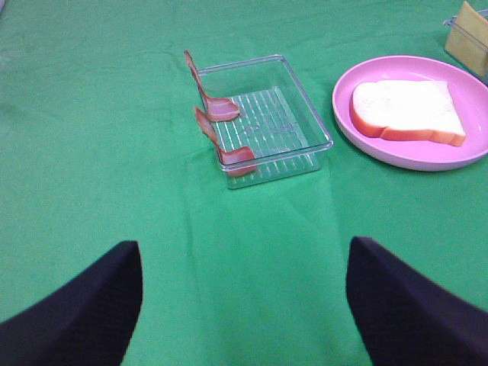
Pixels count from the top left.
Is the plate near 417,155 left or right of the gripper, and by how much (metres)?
Right 0.219 metres

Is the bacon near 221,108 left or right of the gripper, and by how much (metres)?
Left 0.024 metres

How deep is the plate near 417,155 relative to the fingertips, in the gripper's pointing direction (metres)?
0.333 metres

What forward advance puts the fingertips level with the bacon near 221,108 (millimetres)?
434 millimetres

